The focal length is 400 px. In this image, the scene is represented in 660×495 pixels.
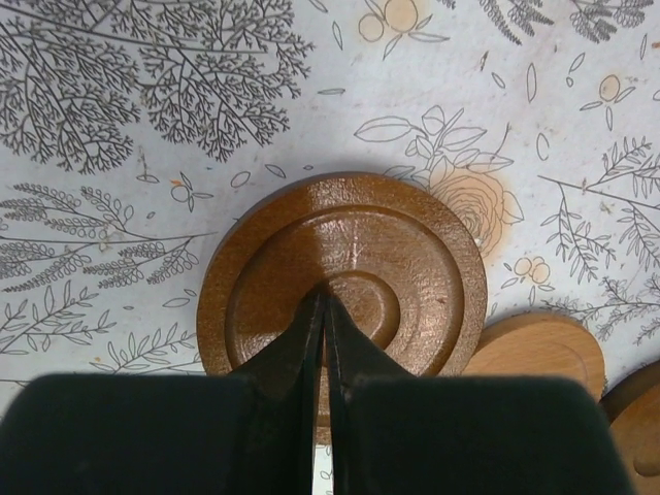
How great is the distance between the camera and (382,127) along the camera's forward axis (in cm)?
13.9

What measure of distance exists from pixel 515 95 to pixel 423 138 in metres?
0.04

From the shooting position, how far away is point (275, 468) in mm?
50

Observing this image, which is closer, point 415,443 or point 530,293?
point 415,443

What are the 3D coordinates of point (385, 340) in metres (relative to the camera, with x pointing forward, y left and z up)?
(0.159, -0.021, -0.035)

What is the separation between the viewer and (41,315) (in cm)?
13.4

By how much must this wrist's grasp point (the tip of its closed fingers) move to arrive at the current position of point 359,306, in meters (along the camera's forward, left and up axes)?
(0.003, -0.014, -0.002)

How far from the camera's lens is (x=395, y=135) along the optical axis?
0.14m

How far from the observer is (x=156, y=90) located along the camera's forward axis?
12.1 cm

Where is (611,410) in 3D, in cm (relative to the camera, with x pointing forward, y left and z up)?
(20.2, -14.2, -8.1)

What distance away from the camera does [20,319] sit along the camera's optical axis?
133mm

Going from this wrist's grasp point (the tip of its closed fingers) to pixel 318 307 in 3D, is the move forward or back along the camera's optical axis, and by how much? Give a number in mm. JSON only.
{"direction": "back", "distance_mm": 22}

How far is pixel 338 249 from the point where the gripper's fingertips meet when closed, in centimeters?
2.2

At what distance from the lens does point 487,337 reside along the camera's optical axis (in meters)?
0.17

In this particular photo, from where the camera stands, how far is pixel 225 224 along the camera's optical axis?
5.43 inches

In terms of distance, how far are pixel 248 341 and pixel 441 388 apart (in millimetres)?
121

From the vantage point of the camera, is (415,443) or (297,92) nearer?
(415,443)

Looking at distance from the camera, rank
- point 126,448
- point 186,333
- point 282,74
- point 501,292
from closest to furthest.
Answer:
point 126,448
point 282,74
point 186,333
point 501,292

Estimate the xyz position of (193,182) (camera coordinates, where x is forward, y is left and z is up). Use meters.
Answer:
(0.131, 0.046, 0.023)

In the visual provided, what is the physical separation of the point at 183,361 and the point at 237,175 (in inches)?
2.87

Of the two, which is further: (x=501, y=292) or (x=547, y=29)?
(x=501, y=292)

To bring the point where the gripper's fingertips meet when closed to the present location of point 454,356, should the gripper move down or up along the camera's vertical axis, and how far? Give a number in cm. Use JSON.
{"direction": "down", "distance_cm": 2.3}

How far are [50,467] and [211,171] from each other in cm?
11.3

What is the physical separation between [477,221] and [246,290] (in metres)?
0.09

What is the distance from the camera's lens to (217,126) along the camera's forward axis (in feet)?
0.42

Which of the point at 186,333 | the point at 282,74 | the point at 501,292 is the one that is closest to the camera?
the point at 282,74

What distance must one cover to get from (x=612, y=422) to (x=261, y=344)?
184 mm
